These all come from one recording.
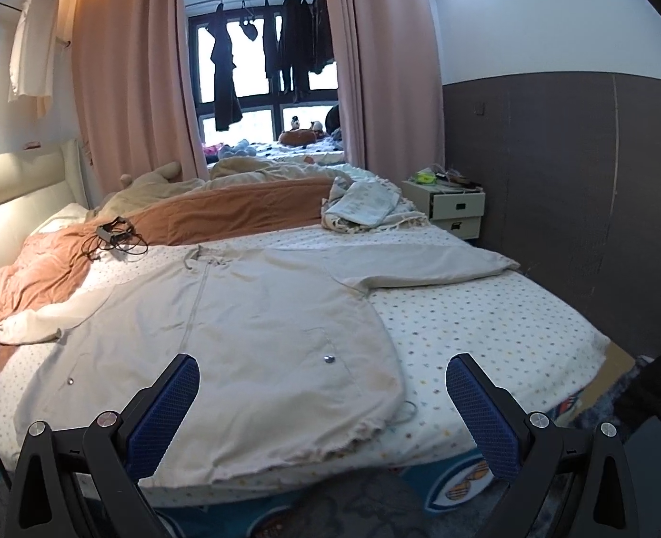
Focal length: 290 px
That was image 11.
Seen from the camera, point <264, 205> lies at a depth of 110.7 cm.
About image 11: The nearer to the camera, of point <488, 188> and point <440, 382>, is point <440, 382>.
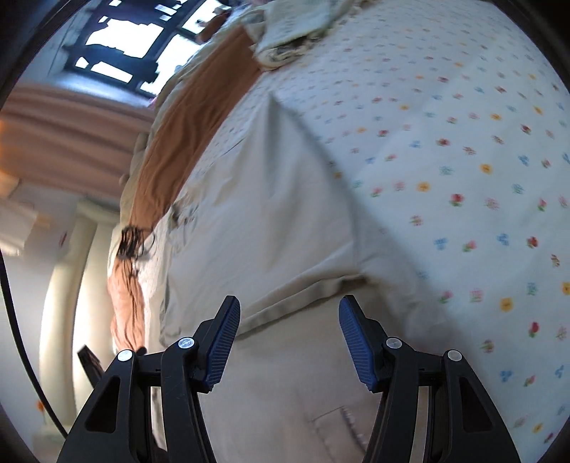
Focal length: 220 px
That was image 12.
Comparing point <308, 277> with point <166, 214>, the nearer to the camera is point <308, 277>.
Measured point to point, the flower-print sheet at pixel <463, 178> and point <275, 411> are 21.9 cm apart.
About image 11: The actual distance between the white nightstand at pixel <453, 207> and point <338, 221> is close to 102.6 cm.
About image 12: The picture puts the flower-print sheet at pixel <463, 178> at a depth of 9.7 cm.
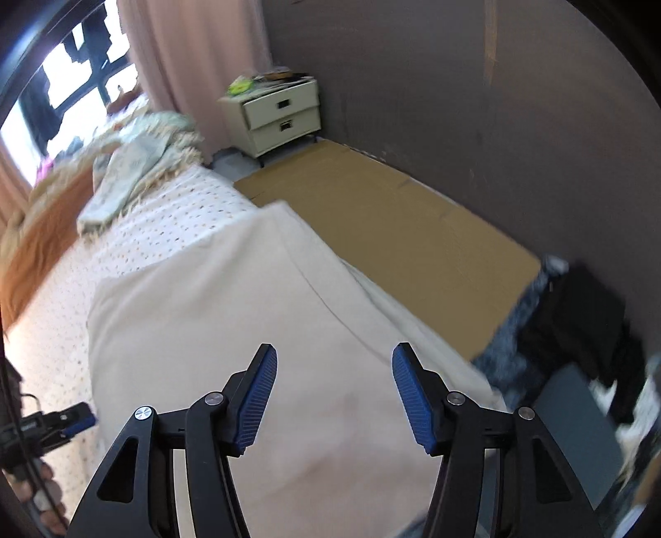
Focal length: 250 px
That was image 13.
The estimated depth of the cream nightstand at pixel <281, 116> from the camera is 110.4 cm.
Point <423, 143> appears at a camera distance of 92.1 cm.
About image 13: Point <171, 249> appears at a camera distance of 34.7 cm.
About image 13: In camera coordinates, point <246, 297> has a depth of 24.4 cm.
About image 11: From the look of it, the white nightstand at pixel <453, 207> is 164.8 cm from the camera.
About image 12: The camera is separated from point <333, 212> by 15.7 cm.
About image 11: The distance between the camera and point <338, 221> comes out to 95.1 cm.
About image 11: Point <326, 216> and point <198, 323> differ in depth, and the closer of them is point <198, 323>.
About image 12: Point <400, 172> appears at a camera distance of 13.2 cm.
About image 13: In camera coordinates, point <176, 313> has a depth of 24.1 cm.
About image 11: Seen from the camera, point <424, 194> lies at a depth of 166.8 cm.
